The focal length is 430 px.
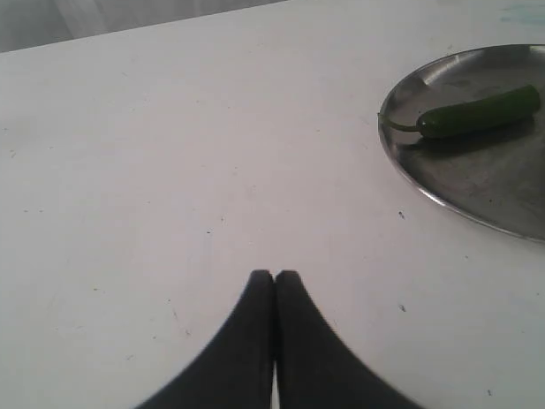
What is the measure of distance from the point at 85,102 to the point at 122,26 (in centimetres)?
27.5

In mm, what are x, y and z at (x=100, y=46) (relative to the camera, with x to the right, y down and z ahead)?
(-256, -236, 642)

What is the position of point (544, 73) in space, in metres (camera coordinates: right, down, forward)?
(0.239, -0.115, 0.384)

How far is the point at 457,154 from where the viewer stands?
33.7 centimetres

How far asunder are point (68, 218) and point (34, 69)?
1.223 ft

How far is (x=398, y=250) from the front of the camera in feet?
0.918

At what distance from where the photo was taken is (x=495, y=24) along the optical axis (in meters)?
0.493

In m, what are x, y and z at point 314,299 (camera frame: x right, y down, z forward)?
(0.025, 0.056, 0.261)

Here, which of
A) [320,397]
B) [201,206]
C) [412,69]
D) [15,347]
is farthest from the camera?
[412,69]

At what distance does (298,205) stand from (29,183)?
0.254m

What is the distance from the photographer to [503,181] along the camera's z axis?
30.9 cm

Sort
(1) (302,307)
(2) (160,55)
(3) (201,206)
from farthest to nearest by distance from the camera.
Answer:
(2) (160,55) → (3) (201,206) → (1) (302,307)

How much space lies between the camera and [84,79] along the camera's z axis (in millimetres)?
557

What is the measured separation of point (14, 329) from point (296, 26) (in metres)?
0.485

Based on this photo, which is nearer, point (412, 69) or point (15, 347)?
point (15, 347)

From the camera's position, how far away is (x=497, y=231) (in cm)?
26.8

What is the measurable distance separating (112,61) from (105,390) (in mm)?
477

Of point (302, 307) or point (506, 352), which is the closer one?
point (302, 307)

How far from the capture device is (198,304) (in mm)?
272

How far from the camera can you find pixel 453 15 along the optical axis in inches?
20.90

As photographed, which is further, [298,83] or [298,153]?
[298,83]

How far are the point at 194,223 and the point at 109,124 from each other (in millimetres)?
201

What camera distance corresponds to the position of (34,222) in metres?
0.356
